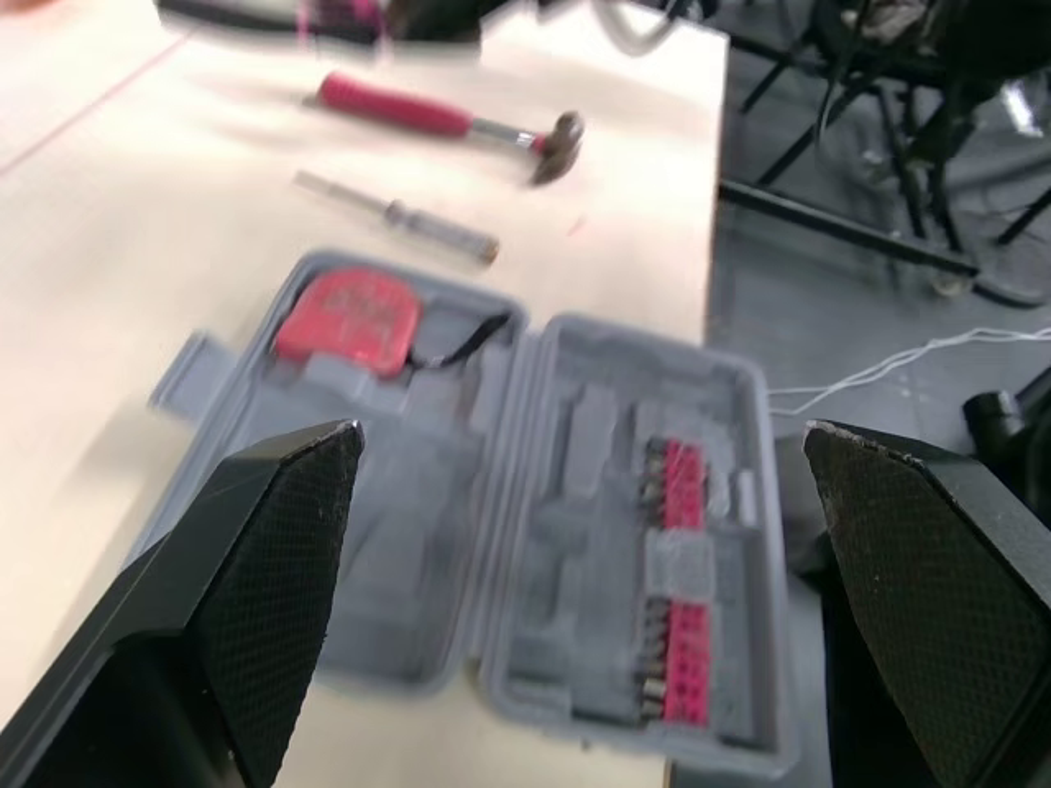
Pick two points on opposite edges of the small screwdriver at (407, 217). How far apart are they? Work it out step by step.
Physical size ≈ 13.3 cm
Edge pixels: (296, 174), (496, 253)
Size in pixels = sqrt((496 - 296)^2 + (253 - 174)^2) = 215 px
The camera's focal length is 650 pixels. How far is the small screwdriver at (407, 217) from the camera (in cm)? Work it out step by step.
Depth = focal length * physical size / size in pixels = 650 * 13.3 / 215 = 40.2 cm
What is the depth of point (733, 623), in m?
0.266
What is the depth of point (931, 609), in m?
0.068
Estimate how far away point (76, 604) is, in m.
0.224
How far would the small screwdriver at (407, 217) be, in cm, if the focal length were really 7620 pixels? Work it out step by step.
Depth = focal length * physical size / size in pixels = 7620 * 13.3 / 215 = 471.4 cm
